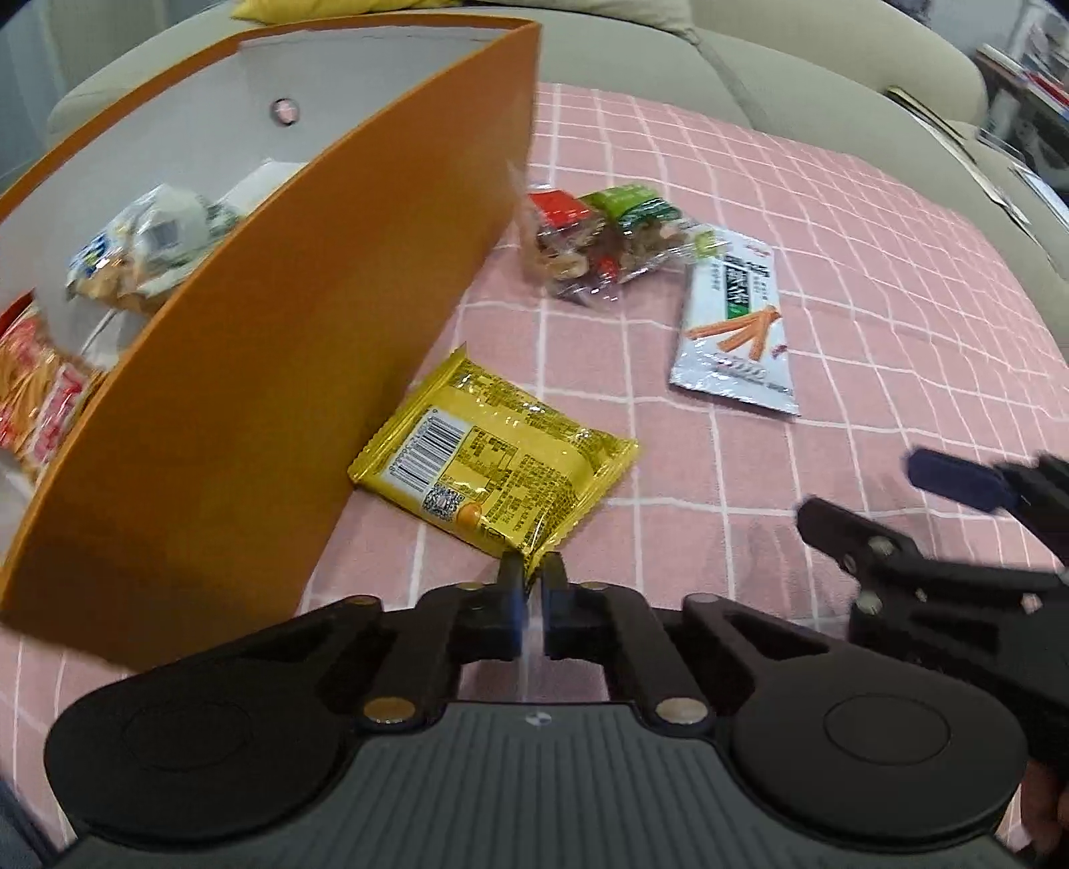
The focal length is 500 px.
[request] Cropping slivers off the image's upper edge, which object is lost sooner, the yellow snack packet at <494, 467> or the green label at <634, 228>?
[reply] The green label
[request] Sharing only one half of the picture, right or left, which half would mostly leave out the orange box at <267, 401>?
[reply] Right
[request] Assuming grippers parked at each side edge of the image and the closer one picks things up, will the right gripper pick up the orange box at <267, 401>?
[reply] No
